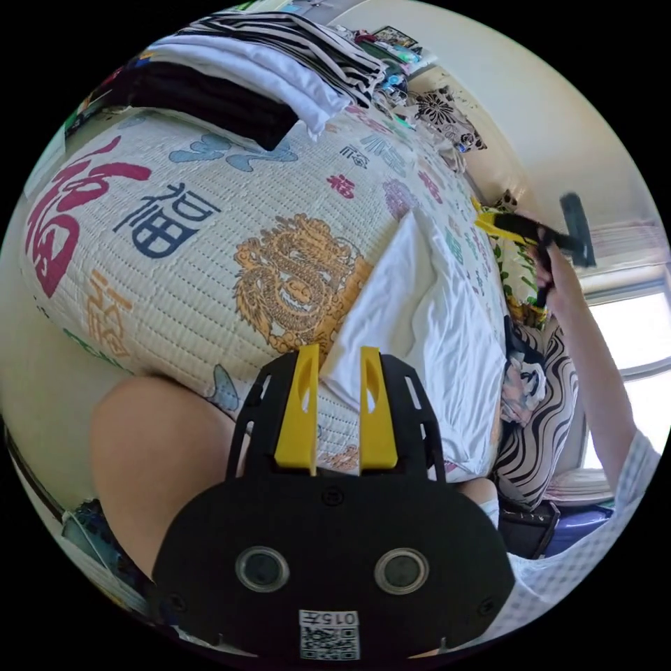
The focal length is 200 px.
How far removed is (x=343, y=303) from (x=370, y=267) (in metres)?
0.069

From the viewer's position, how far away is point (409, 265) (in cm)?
26.8

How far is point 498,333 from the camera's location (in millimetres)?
591

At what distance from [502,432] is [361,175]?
0.944m

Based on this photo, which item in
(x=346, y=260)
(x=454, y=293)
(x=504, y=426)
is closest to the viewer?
(x=346, y=260)

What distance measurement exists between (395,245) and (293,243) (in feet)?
0.509

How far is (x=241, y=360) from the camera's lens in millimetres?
130

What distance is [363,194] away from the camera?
244 millimetres

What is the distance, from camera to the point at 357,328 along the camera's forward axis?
20.0 centimetres

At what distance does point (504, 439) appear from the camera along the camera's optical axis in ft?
1.912

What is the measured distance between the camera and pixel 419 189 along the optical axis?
373mm

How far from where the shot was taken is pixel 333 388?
6.70 inches

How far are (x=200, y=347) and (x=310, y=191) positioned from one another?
210mm

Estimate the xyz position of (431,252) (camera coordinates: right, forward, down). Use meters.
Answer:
(0.157, 0.293, -0.153)

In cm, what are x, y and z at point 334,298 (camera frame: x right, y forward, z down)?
(-0.5, 19.5, -4.4)

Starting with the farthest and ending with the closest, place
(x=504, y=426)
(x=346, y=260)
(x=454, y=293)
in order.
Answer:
(x=504, y=426)
(x=454, y=293)
(x=346, y=260)

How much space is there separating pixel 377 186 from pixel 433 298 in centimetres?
21.3

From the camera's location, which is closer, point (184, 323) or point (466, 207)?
point (184, 323)

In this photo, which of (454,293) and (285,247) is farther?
(454,293)

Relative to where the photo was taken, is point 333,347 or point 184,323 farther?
point 333,347

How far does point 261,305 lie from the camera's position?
0.144m

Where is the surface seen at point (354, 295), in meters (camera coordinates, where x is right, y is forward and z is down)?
(0.017, 0.211, -0.051)

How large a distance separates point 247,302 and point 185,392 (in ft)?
0.256
